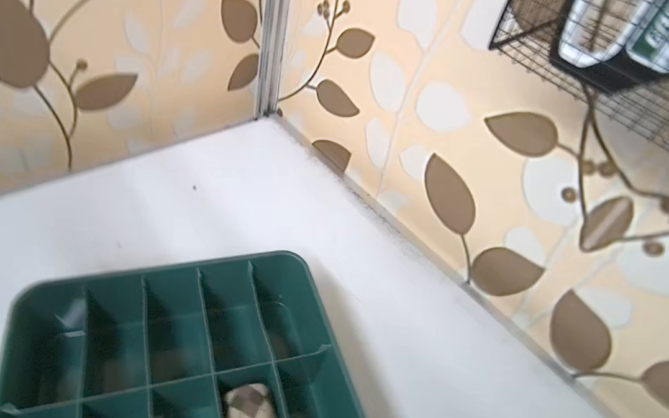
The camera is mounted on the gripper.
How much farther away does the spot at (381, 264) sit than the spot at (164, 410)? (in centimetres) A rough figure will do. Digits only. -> 23
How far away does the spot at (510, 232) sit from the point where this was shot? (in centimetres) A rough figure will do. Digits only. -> 60
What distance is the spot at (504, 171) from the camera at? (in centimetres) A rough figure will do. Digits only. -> 58
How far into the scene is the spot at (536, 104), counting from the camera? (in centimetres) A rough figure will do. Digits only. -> 52
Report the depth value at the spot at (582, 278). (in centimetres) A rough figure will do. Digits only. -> 55
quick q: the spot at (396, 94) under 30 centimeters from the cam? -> nope
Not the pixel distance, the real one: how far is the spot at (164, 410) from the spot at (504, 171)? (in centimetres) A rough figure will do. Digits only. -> 48
